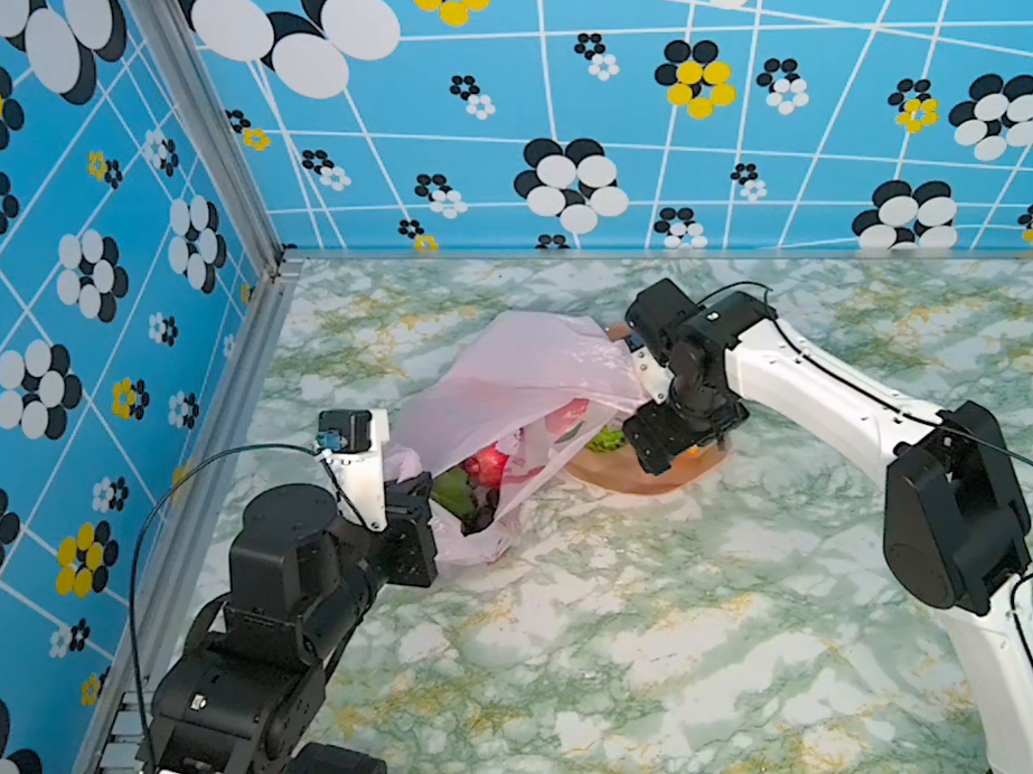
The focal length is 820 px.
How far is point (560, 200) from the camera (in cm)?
120.3
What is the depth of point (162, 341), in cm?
100.2
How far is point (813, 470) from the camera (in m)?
1.002
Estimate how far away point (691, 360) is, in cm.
71.7
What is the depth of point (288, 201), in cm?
119.5
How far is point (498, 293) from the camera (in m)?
1.186
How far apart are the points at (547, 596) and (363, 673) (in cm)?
20.4
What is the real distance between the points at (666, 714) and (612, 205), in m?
0.687
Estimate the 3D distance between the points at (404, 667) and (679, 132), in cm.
73.9
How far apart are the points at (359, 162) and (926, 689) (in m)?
0.951
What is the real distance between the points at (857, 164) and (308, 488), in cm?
88.6
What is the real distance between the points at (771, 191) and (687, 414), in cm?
49.2
